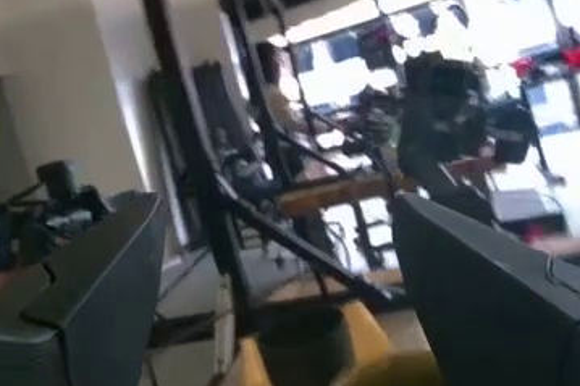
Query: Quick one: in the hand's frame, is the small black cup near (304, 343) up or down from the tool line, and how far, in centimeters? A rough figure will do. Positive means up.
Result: -24
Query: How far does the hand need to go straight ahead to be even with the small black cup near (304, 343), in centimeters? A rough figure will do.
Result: 22
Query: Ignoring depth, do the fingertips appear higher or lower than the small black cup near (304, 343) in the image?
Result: higher
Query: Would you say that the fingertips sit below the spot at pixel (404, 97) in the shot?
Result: yes
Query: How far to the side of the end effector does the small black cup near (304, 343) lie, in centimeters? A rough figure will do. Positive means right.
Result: +4
